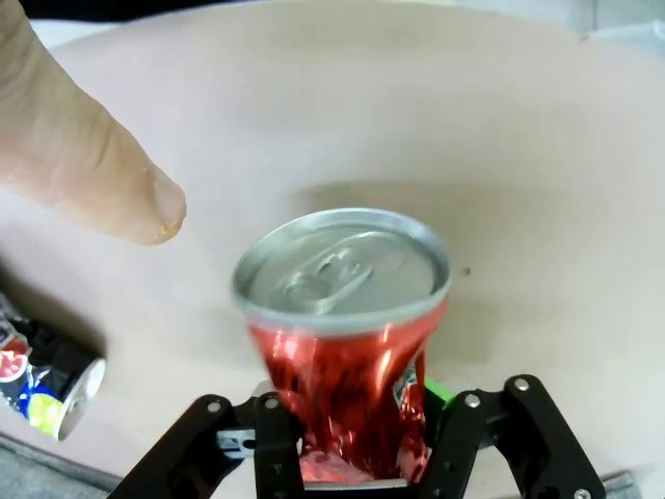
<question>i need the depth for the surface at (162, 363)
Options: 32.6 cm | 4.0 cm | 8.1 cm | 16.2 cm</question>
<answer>16.2 cm</answer>
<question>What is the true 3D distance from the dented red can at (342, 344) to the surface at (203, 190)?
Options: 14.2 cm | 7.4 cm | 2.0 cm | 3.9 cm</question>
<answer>7.4 cm</answer>
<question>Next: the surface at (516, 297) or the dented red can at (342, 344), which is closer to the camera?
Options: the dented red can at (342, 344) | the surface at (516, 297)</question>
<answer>the dented red can at (342, 344)</answer>
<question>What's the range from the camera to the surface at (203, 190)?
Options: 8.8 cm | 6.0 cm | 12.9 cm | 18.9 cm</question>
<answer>12.9 cm</answer>
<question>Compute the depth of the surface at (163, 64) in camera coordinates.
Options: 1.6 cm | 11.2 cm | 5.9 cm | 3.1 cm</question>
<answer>11.2 cm</answer>
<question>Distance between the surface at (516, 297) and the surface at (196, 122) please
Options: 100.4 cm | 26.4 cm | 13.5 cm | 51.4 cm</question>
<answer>13.5 cm</answer>
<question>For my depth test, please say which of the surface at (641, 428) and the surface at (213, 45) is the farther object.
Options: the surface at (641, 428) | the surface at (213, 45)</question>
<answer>the surface at (641, 428)</answer>
